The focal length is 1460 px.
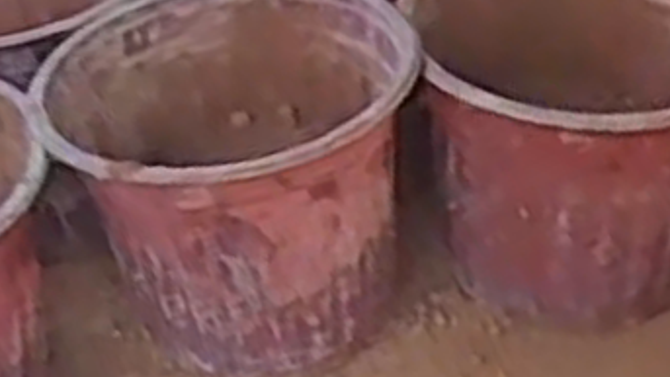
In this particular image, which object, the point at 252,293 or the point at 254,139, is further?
the point at 254,139

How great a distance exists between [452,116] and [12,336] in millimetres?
221

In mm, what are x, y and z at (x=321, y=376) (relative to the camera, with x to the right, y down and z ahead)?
(-7, 89, 696)

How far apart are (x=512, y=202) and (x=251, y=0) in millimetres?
174

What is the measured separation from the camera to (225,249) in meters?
0.637

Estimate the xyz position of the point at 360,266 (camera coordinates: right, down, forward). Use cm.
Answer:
(1.2, 3.6, 68.1)

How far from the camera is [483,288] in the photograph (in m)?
0.726

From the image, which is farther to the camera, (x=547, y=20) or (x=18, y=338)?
(x=547, y=20)

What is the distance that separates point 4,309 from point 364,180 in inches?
6.68

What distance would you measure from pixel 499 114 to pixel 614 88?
0.140 m

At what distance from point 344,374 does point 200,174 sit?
0.151 meters

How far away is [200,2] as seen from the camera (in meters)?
0.740

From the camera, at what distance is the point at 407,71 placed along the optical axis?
2.077 feet

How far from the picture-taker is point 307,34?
730 millimetres

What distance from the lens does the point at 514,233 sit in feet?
2.245

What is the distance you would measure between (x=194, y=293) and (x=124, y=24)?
152mm

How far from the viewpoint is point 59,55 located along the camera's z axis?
70.3cm

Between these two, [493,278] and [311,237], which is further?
[493,278]

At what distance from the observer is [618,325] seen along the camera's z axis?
28.11 inches

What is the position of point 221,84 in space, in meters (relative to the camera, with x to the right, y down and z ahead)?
(-0.058, -0.053, 0.753)

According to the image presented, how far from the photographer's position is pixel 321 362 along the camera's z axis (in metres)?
0.695
